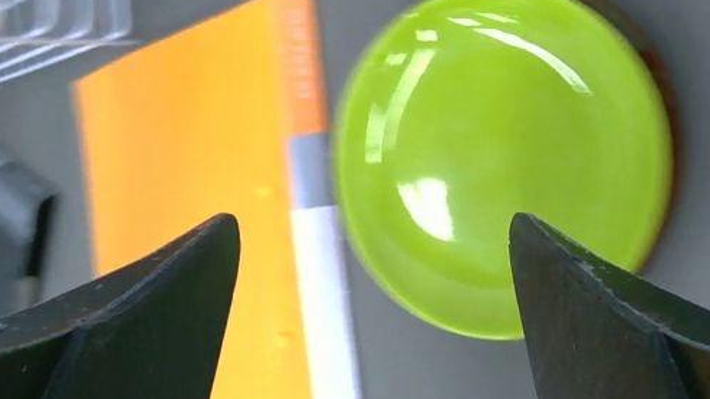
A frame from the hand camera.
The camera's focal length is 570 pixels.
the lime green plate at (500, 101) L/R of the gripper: Right
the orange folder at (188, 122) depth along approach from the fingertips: 17.0 centimeters
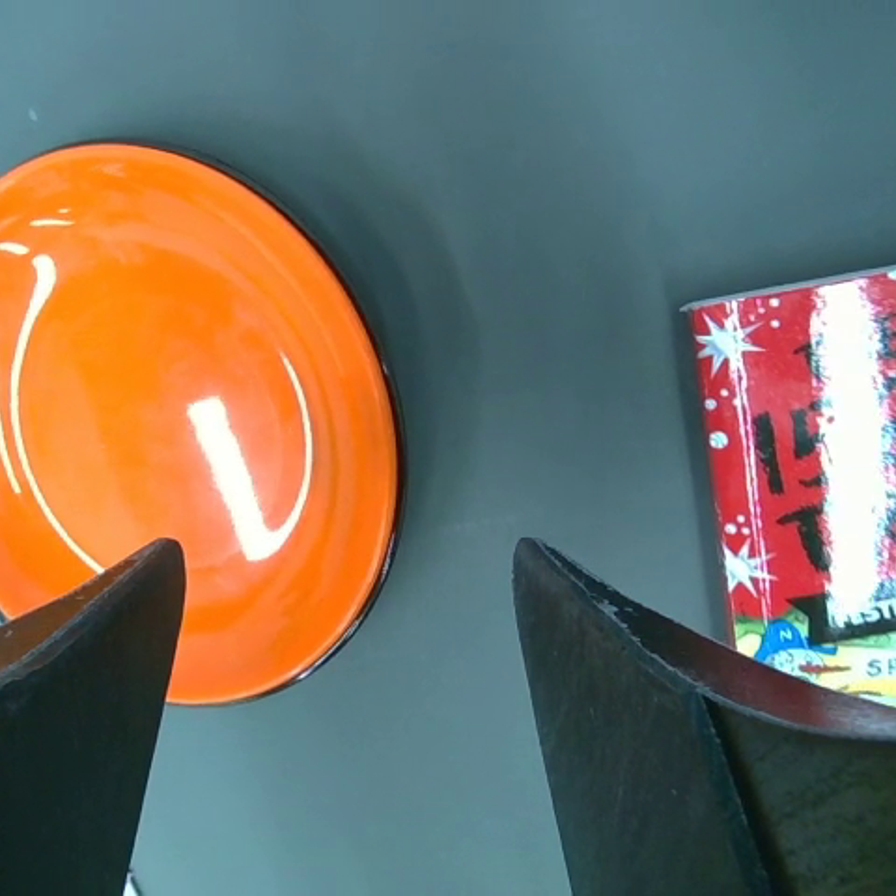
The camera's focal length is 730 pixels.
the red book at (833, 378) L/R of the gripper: Right
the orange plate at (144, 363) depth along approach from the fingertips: 6.8 centimeters
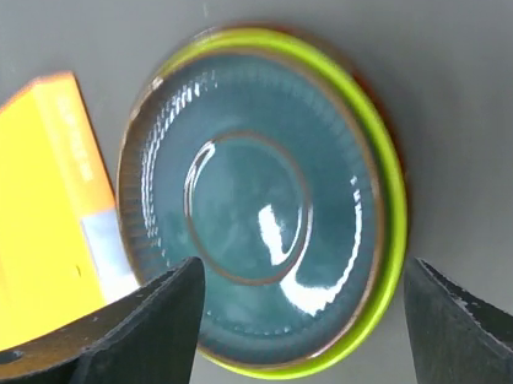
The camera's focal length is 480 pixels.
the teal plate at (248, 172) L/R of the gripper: Left
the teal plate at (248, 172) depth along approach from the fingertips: 6.6 centimeters
